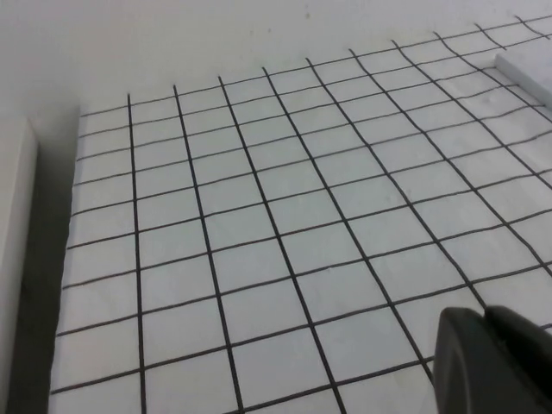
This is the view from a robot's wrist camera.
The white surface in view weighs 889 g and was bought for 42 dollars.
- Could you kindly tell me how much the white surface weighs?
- The white surface weighs 889 g.
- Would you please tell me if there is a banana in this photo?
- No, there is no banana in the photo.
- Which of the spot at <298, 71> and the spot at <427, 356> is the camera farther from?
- The spot at <298, 71>
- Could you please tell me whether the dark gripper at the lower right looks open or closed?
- It looks closed
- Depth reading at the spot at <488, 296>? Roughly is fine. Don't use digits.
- Three hundred eleven millimetres
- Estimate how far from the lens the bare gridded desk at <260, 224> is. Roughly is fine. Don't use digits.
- Three hundred seventy-seven millimetres
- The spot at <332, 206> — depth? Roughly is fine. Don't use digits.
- Three hundred eighty-two millimetres
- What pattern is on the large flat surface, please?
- A grid of black lines
